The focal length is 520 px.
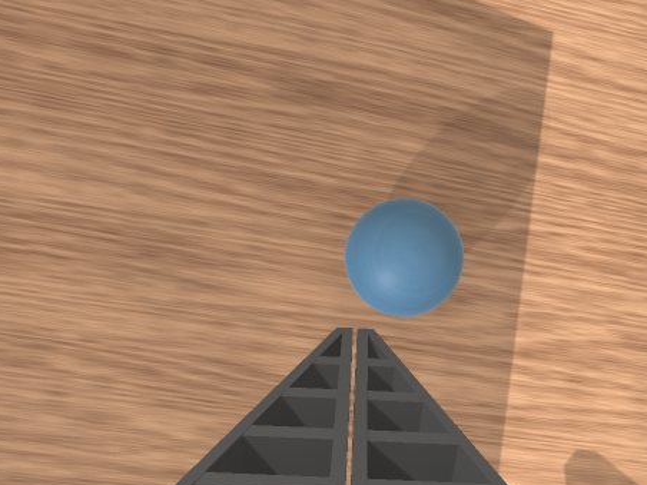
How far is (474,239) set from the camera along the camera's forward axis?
0.280 metres

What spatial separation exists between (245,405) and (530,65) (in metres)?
0.244

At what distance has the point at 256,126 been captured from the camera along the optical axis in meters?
0.278

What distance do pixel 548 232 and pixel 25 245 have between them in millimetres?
271

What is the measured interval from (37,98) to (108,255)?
0.085 metres

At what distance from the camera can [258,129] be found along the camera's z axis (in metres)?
0.278

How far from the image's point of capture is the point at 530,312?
27.7 cm

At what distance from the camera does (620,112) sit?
296 millimetres

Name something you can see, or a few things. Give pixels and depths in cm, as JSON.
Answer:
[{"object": "ball", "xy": [404, 256], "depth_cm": 21.9}]

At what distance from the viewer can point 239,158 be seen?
0.903ft

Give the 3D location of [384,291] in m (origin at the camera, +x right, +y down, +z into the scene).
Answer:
(0.027, 0.022, 0.225)

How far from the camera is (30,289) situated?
0.852ft

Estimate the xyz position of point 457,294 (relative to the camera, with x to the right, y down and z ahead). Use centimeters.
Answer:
(7.3, 2.8, 27.5)

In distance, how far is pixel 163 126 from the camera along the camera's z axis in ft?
0.900
